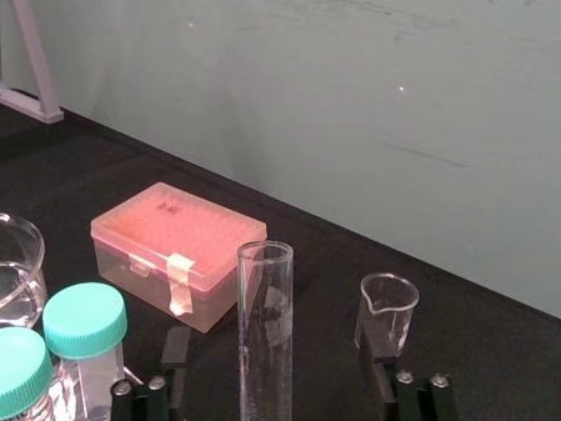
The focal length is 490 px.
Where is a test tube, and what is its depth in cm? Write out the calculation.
Location: (266, 342)
Endpoints: (239, 342), (291, 342)
Size in pixels = 291 - 239 = 52 px
True size ≈ 1.8 cm
Depth = focal length · true size / size in pixels = 490 · 1.8 / 52 = 17.0 cm
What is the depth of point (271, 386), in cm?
16.6
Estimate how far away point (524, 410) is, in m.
0.316
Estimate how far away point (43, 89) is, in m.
0.678
